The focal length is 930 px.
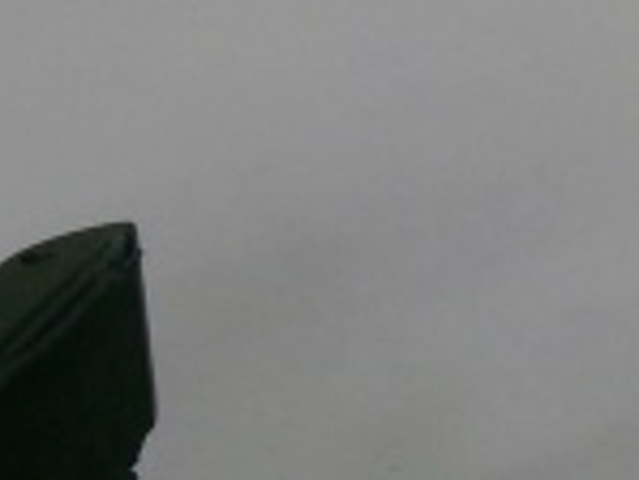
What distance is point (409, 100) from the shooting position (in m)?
0.215

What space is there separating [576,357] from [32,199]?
11.6 cm

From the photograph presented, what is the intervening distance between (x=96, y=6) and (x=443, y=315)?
12.8cm

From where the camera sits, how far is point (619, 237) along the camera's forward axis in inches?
7.28

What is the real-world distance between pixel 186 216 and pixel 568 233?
7.8 cm

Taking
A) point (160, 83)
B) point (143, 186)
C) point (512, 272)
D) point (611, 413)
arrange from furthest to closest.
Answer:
point (160, 83)
point (143, 186)
point (512, 272)
point (611, 413)

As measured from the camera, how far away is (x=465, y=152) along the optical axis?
8.01 inches

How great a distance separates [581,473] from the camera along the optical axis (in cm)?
15.4

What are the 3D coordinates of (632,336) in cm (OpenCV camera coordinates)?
(5.9, 1.8, 17.0)

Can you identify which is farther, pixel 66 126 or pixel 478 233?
pixel 66 126

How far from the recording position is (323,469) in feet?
0.522

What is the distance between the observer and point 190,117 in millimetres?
217

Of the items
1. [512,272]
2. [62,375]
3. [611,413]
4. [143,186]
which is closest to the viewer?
[62,375]

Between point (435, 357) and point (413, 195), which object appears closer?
point (435, 357)

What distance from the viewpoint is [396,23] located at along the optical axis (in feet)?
0.769

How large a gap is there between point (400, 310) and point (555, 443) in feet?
0.127

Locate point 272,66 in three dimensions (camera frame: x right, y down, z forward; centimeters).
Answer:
(-1.1, -4.2, 22.6)

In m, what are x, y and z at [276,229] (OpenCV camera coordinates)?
(-0.008, -0.002, 0.194)

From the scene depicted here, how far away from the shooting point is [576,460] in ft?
0.510

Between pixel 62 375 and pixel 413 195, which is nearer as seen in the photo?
pixel 62 375

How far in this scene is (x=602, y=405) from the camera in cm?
16.2

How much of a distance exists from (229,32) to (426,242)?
83 mm

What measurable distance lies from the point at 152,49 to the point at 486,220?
9.6 centimetres
